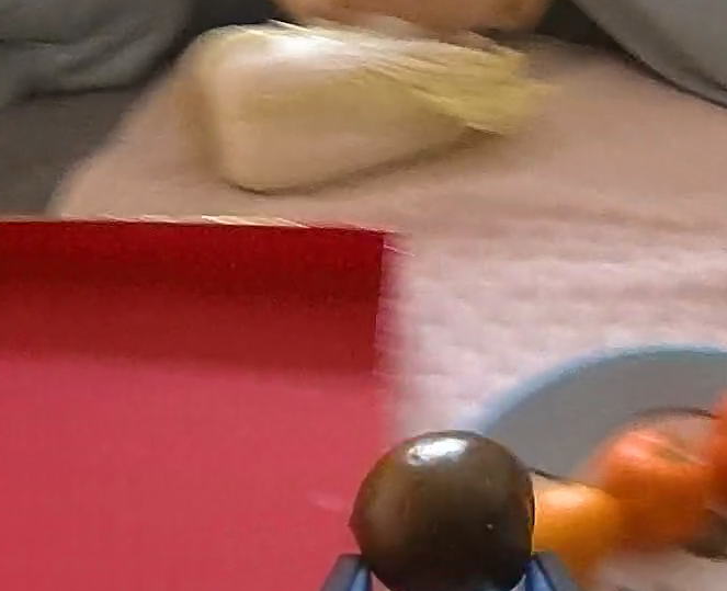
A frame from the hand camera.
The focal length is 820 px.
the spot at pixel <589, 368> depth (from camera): 27 cm
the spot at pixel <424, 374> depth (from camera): 31 cm
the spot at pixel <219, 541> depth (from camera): 25 cm
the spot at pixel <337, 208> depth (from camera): 39 cm
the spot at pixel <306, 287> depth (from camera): 34 cm
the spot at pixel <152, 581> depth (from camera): 23 cm
